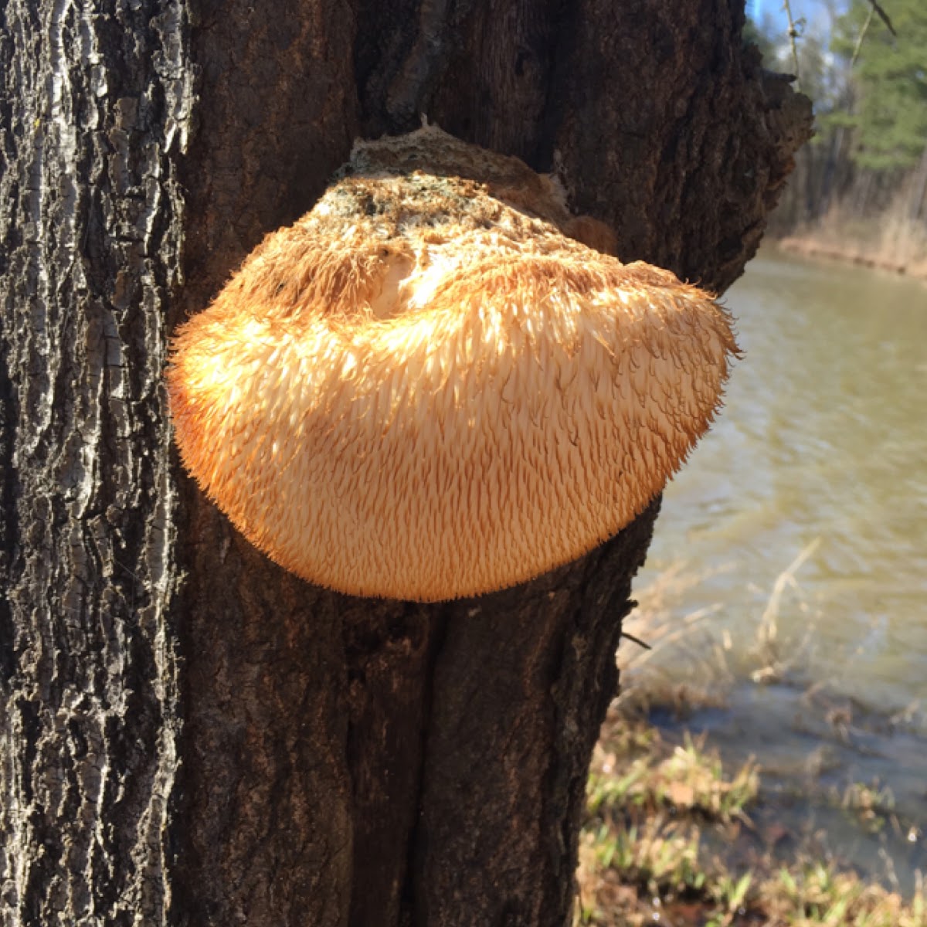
Prompt: What's the lion's mane mushroom's width in millimetres? Answer in a sentence.
Response: Side to side, the width of the lion's mane mushroom is about 220 mm.

Prompt: Please tell me the depth of the lion's mane mushroom as seen from the camera. Report lengths in millimetres. Answer in a sentence.
Response: The estimated depth of the lion's mane mushroom from the camera is 502 mm.

